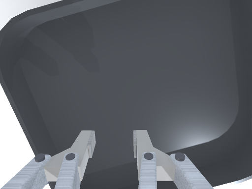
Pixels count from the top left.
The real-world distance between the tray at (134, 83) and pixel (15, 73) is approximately 9 cm.
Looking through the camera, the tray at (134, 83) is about 15 cm away.
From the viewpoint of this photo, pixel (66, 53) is 14 cm away.
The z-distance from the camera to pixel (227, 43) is 14 cm.
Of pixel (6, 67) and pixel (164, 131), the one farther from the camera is pixel (164, 131).
